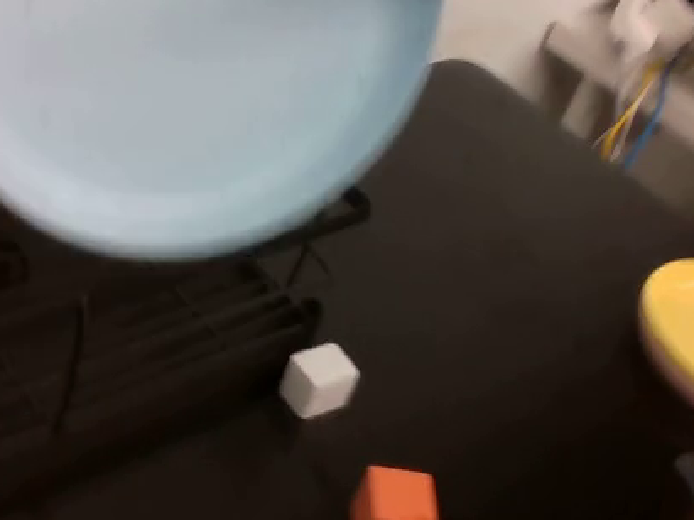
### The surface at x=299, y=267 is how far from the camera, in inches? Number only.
29.4

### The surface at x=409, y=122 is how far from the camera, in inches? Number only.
40.0

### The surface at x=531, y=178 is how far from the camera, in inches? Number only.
39.5

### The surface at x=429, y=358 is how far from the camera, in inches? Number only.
28.9

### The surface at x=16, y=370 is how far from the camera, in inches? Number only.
23.2

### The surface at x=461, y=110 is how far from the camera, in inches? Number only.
42.4

